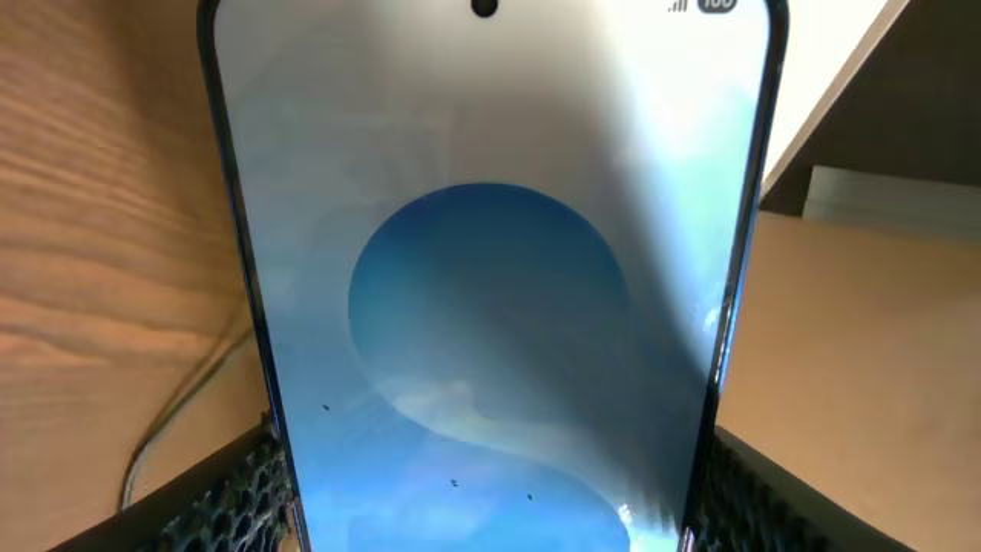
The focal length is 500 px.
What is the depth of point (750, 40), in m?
0.061
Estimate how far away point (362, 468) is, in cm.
8.7
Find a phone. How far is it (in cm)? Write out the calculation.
Pixel: (492, 154)
Endpoints: (246, 276), (741, 276)
Size in pixels = 741 - 246 = 495 px
Actual size ≈ 7.3 cm
Depth = focal length * actual size / size in pixels = 500 * 7.3 / 495 = 7.4 cm
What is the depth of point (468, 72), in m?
0.063
